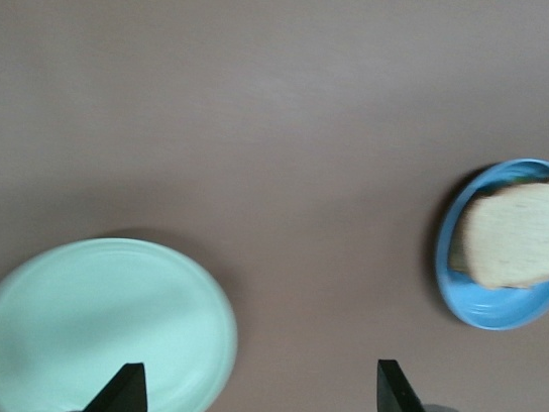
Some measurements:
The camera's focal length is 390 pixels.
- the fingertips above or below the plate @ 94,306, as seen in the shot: below
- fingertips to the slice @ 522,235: 359 mm
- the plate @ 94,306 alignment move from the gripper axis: left: 160 mm, down: 26 mm
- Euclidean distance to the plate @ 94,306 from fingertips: 237 mm
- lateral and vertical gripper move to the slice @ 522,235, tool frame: right: 257 mm, up: 27 mm
